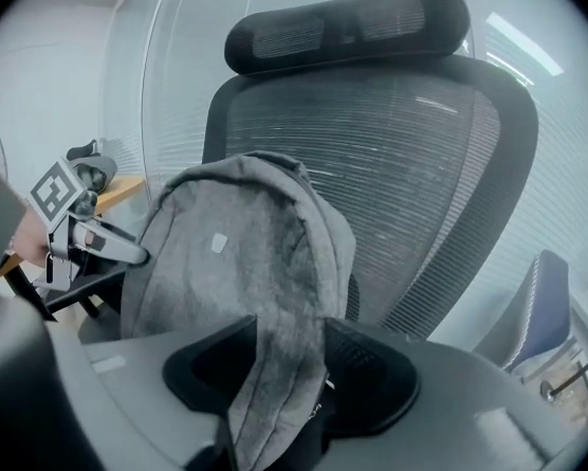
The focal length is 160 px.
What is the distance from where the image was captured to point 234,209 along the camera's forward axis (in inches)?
6.96

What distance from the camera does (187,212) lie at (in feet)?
0.660

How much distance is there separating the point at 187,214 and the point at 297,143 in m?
0.217

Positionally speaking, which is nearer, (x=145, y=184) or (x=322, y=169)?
(x=322, y=169)

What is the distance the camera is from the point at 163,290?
0.573 ft

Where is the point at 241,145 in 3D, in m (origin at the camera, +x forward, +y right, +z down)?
(0.299, -0.107, -0.188)

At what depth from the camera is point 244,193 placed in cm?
17.3

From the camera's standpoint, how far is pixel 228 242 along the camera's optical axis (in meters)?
0.174

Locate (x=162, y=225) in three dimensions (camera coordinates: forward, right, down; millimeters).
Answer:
(202, -200, -16)

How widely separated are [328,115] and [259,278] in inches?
10.53

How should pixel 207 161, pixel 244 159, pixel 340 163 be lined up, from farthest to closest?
pixel 207 161 → pixel 340 163 → pixel 244 159

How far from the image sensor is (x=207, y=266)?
0.175 m

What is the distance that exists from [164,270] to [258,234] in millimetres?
157

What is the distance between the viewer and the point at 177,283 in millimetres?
177

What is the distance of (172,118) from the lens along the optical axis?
0.420 m

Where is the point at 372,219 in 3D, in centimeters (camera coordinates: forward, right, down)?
(25.5, 13.3, -2.8)

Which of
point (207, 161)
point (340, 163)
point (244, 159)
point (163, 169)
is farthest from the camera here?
point (163, 169)

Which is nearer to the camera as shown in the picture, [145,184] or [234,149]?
[234,149]

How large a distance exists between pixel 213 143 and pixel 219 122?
0.164 feet

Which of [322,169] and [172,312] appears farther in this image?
[322,169]

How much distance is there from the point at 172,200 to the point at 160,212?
0.029 metres

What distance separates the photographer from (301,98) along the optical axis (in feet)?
0.748

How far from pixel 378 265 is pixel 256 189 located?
0.246m
